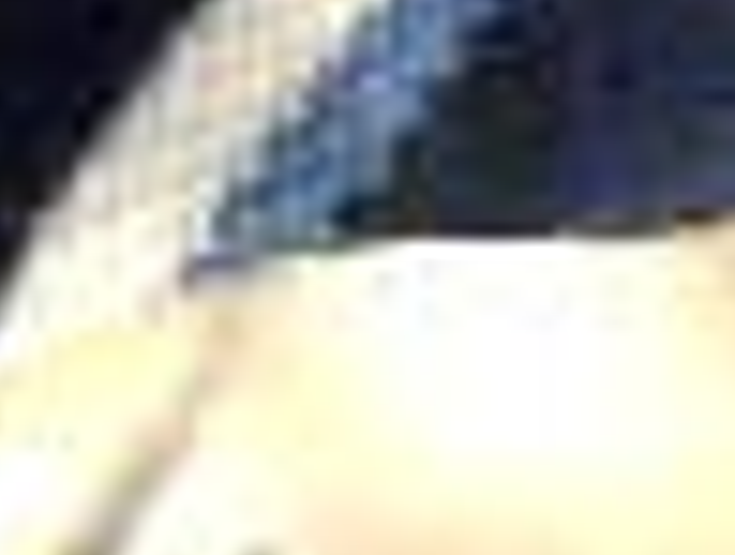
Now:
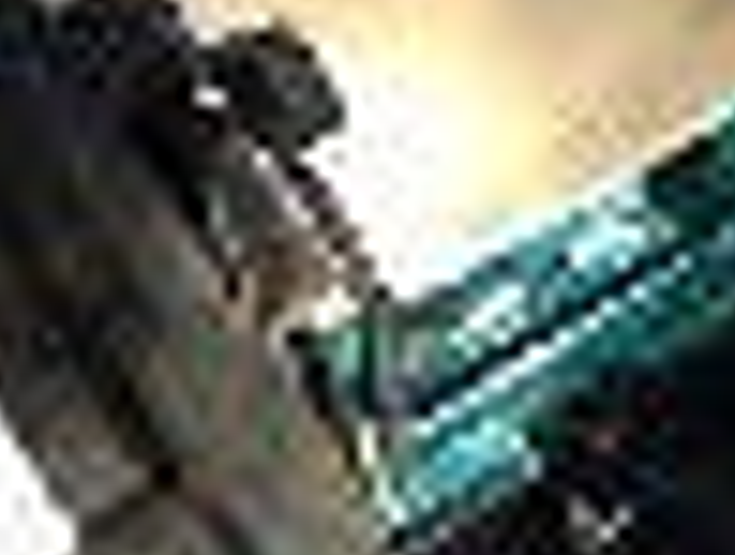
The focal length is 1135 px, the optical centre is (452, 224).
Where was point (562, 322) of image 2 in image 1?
out of view
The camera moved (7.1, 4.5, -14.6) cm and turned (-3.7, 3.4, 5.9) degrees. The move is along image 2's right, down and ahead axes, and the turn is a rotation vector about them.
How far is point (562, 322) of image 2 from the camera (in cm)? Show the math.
In image 1: out of view, so can't triangulate
Depth by eye ≈ 40.6 cm
